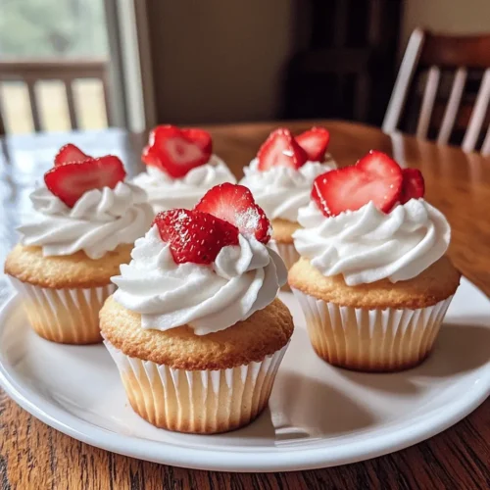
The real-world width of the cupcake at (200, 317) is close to 7 centimeters.
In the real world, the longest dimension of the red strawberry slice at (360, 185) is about 4 centimeters.
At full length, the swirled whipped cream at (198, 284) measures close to 6 centimeters.
